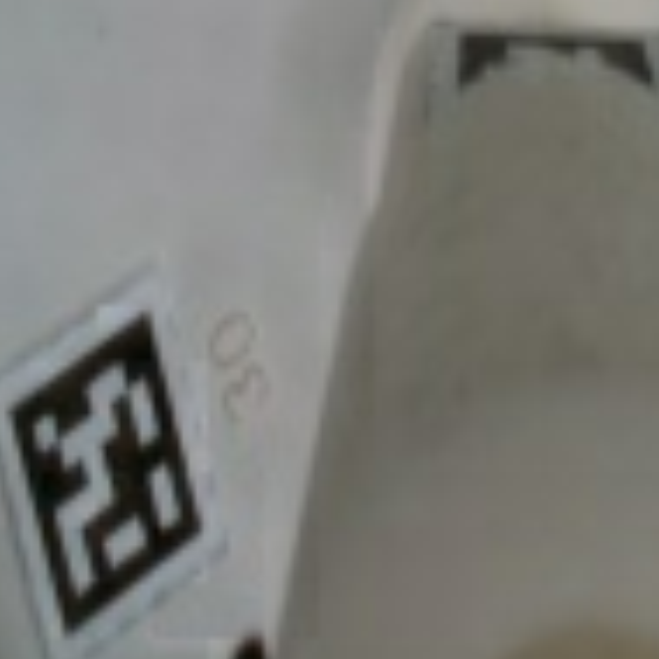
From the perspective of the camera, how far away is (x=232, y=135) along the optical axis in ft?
0.53

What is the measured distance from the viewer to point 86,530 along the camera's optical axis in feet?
0.54

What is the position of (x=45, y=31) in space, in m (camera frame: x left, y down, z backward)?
(0.039, -0.023, -0.158)

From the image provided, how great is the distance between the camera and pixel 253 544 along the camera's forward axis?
165 mm

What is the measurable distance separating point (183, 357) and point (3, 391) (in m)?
0.02

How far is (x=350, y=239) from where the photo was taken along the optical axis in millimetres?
162

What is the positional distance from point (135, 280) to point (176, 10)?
0.073 ft

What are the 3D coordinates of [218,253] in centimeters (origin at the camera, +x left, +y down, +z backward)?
(1.6, -0.6, -16.2)

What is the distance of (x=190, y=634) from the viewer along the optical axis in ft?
0.54

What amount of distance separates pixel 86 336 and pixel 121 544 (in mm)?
17

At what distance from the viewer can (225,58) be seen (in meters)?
0.16

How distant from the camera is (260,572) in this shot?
16.5 cm

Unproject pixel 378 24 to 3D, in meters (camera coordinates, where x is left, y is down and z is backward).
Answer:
(-0.007, -0.025, -0.160)

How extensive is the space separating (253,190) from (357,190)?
0.01 metres

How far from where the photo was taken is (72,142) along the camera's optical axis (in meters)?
0.16

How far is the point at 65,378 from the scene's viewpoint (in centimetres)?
16.2
